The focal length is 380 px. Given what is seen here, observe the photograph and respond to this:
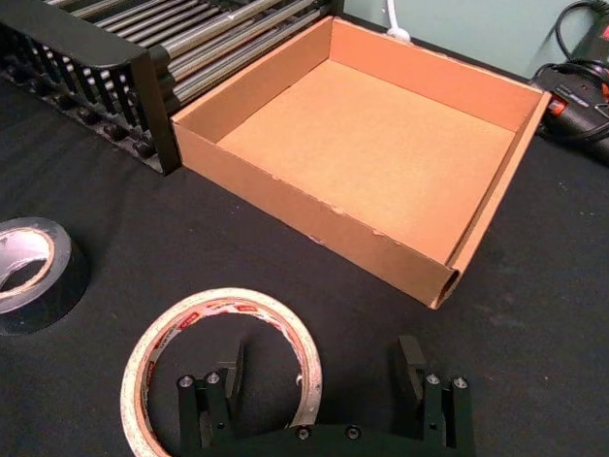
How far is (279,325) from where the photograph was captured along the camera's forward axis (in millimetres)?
203

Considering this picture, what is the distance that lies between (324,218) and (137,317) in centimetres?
11.5

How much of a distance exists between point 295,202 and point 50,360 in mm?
150

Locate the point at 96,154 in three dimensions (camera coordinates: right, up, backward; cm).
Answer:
(-15.4, 5.5, -28.3)

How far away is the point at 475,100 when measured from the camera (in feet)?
1.048

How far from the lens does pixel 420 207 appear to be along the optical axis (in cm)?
26.0

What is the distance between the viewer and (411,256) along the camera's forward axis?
19.5cm

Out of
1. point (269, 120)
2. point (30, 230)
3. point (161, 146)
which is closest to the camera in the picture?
point (30, 230)

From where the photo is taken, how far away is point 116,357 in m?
0.191

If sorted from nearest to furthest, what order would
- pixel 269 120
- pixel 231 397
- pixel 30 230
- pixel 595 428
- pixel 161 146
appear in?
pixel 231 397, pixel 595 428, pixel 30 230, pixel 161 146, pixel 269 120

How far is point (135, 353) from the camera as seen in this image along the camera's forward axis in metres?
0.184

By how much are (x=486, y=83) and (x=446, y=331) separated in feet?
0.697

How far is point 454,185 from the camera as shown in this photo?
27.4 centimetres

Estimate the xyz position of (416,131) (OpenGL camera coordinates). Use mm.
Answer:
(91, 79, -311)

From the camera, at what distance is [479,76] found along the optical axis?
12.06 inches

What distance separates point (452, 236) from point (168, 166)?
198mm

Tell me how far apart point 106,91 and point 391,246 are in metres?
0.221

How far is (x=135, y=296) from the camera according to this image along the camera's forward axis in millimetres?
212

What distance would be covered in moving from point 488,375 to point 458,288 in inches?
1.99

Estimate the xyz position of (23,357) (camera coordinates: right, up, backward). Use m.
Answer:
(-0.140, -0.065, -0.189)

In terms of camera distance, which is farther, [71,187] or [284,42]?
[284,42]

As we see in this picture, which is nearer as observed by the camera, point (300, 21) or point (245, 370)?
point (245, 370)

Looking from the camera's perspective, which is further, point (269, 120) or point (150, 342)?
point (269, 120)
